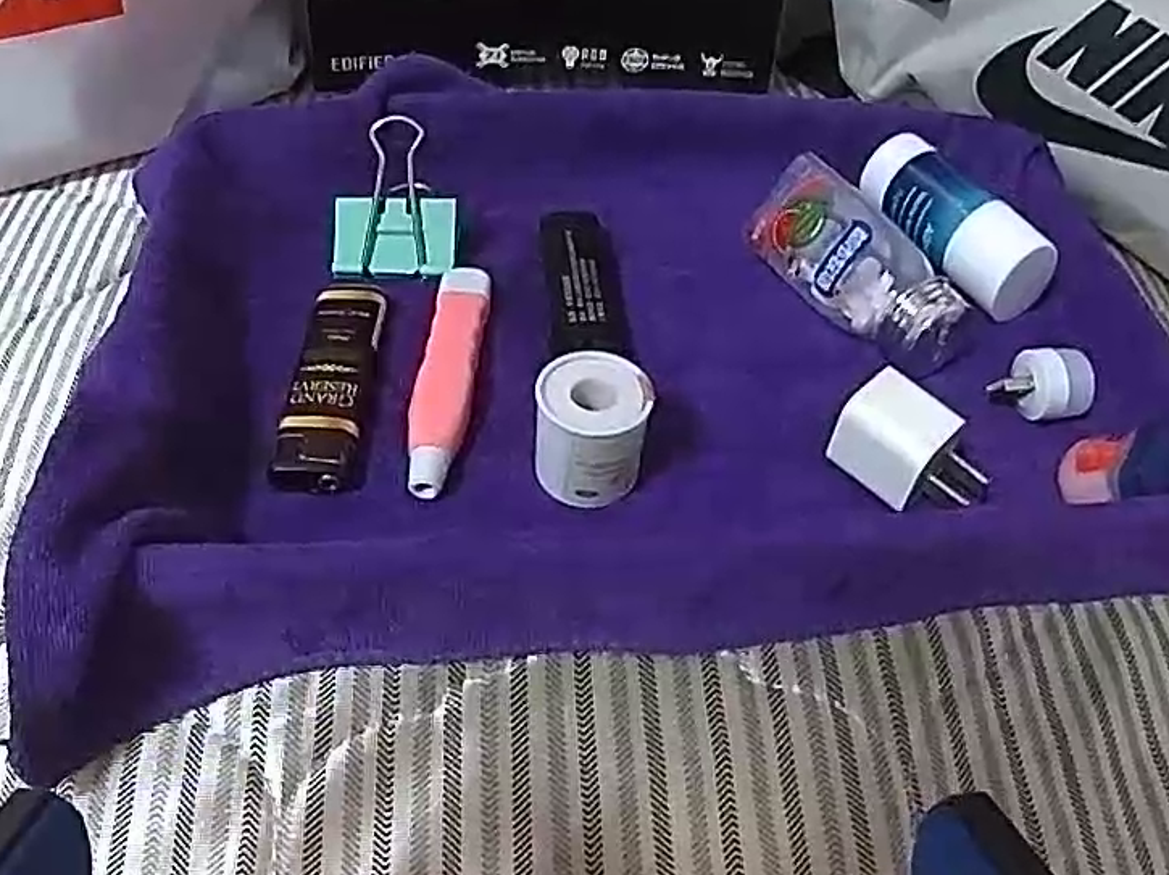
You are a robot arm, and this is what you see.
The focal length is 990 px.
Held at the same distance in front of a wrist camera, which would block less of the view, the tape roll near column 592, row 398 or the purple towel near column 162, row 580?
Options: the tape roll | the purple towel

the tape roll

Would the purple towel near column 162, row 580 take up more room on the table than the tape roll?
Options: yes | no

yes

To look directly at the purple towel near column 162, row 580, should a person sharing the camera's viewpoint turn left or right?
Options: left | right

left

